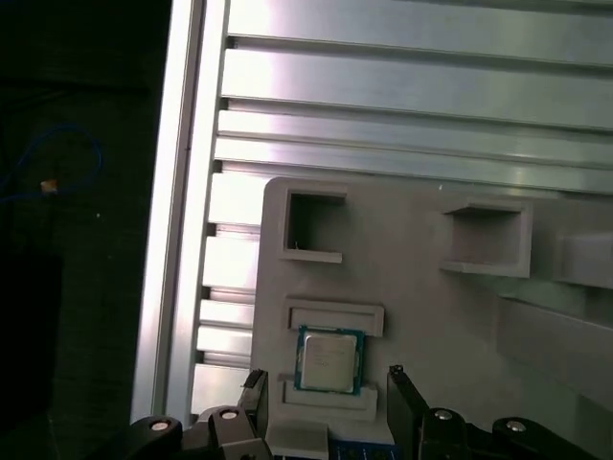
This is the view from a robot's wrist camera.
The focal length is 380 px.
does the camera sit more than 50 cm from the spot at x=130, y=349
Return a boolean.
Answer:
true
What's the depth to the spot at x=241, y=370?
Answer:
23.4 cm
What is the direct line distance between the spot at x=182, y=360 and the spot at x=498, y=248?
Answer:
19.9 cm
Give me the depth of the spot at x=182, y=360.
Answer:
23.6 cm
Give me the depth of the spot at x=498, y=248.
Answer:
20.8 cm
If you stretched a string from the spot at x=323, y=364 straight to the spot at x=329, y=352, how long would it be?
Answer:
0.8 cm
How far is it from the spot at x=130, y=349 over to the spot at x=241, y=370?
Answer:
100.6 cm
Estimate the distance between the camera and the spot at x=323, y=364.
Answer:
21.2 cm
